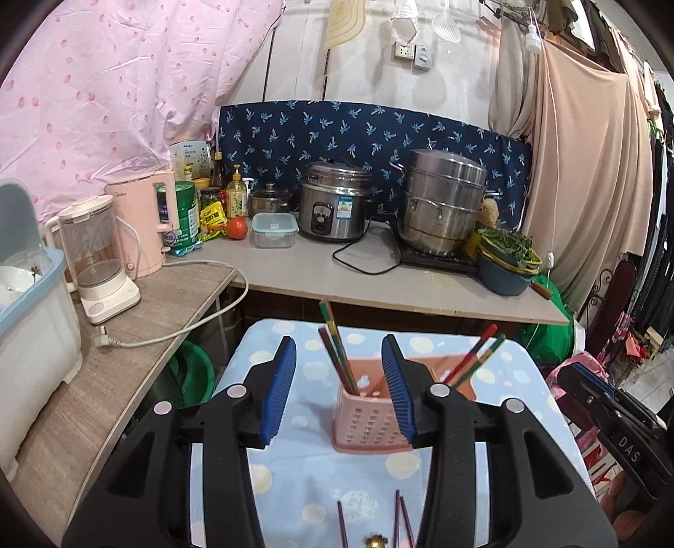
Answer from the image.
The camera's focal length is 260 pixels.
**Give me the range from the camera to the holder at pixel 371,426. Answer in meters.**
0.270 meters.

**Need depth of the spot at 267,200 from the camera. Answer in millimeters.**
953 millimeters.

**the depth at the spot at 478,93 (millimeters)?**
889 millimeters.

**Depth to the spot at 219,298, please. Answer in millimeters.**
659 millimeters.

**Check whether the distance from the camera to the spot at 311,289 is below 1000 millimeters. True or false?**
True.

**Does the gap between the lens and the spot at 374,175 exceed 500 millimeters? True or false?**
True.

